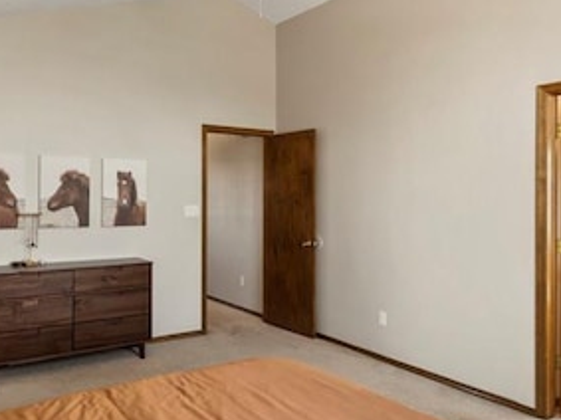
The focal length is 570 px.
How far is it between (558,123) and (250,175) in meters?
3.75

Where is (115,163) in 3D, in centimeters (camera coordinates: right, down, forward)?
(-146, -42, 498)

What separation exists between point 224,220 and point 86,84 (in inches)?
113

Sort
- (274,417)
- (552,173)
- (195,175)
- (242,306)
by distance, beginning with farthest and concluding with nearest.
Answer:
(242,306) → (195,175) → (552,173) → (274,417)

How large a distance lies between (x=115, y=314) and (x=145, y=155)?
145cm

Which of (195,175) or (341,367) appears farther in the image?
(195,175)

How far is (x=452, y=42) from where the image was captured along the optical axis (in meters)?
4.12

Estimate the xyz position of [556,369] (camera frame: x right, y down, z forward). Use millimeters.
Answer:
(1715, 995, 3652)

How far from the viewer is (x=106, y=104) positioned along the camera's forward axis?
4920 millimetres

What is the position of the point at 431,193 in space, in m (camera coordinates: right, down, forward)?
(1.12, -0.13, 4.30)

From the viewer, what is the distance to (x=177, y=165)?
5.32 m

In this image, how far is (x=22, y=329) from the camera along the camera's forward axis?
420 centimetres

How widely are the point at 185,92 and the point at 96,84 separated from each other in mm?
853

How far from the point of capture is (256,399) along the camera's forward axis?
6.79 feet

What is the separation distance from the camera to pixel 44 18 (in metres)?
4.60

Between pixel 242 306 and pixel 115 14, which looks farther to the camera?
pixel 242 306

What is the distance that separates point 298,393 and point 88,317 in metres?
2.84

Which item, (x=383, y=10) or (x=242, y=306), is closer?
(x=383, y=10)

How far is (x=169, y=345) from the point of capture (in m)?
5.16

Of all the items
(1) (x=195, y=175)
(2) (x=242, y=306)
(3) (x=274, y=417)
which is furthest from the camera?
(2) (x=242, y=306)

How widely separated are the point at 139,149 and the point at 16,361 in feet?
6.66

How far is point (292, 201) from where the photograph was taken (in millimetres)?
5660

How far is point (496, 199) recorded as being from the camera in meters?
3.87
